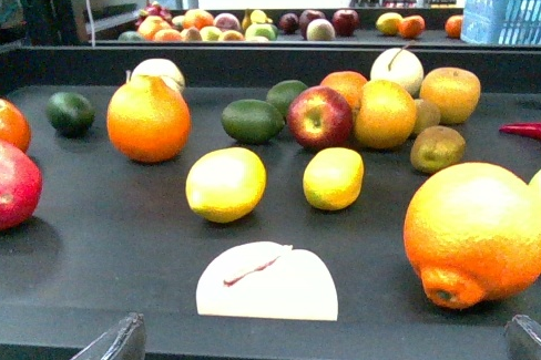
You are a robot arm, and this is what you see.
[request] The lemon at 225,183 is the target. Does the larger yellow fruit at 477,226 need to go farther from the camera or closer to it to reach it? Choose one.
[a] farther
[b] closer
[reply] a
[request] Relative to the lemon, tell me if the larger yellow fruit at 477,226 is right or left in the image.
[a] left
[b] right
[reply] b
